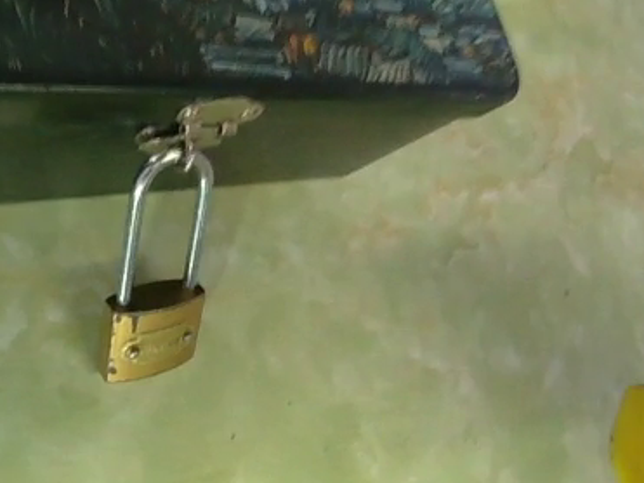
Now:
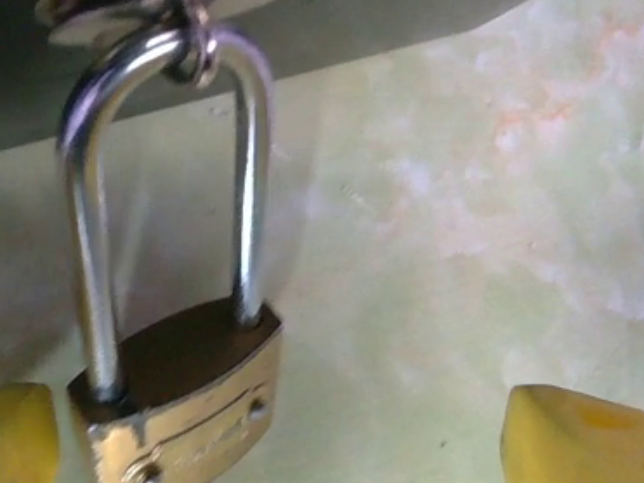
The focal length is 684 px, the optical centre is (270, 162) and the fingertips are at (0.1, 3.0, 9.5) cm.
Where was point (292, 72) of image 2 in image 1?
[231, 182]
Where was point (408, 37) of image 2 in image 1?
[299, 174]
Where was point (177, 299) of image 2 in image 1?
[158, 276]
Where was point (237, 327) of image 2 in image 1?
[183, 288]
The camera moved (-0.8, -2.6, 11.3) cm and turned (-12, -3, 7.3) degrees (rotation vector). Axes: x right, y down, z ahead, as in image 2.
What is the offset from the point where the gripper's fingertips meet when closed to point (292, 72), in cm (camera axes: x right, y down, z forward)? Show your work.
In image 1: (231, 182)
Lens distortion: small
Corrected for the turn = (231, 182) rotated by (12, 3, -7.3) degrees = (260, 40)
Disparity in x = 260 - 292 = -32 px
Pixels from centre = 260 - 270 = -10 px
Depth = (focal length * move right - pixels from centre * move ahead) / disparity = (684 * (-0.8) - (-10) * 11.3) / (-32) = (-547.2 - (-113)) / (-32) = -434.2 / (-32) = 13.6 cm
Right of the camera = (x - centre x) * depth / focal length = (292 - 270) * 13.6 / 684 = 0.4 cm
Down from the camera = (y - centre y) * depth / focal length = (72 - 162) * 13.6 / 684 = -1.8 cm
Offset = (right, down, depth) - fingertips = (0.4, -1.8, 13.6) - (0.1, 3.0, 9.5) = (0.3, -4.8, 4.1) cm
Would the fingertips close on that exact spot? no
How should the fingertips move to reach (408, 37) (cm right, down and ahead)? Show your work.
In image 1: (299, 174)
Lens distortion: small
Corrected for the turn = (299, 174) rotated by (12, 3, -7.3) degrees = (328, 23)
Disparity in x = 328 - 408 = -80 px
Pixels from centre = 328 - 270 = 58 px
Depth = (focal length * move right - pixels from centre * move ahead) / disparity = (684 * (-0.8) - 58 * 11.3) / (-80) = (-547.2 - 655.4) / (-80) = -1202.6 / (-80) = 15.0 cm
Right of the camera = (x - centre x) * depth / focal length = (408 - 270) * 15.0 / 684 = 3.0 cm
Down from the camera = (y - centre y) * depth / focal length = (37 - 162) * 15.0 / 684 = -2.7 cm
Offset = (right, down, depth) - fingertips = (3.0, -2.7, 15.0) - (0.1, 3.0, 9.5) = (2.9, -5.7, 5.5) cm
Would the fingertips close on that exact spot? no
